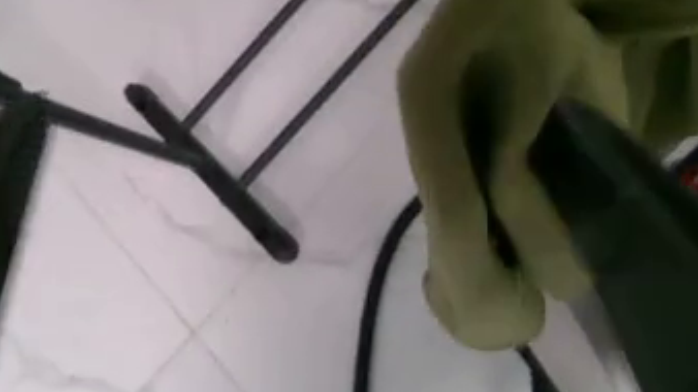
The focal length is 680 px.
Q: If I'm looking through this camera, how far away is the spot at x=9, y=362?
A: about 112.8 centimeters
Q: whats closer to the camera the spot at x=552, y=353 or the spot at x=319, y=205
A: the spot at x=552, y=353
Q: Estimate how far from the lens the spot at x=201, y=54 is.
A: about 111.9 centimeters
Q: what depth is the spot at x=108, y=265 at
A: about 111.0 centimeters
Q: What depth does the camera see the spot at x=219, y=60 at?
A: about 110.9 centimeters
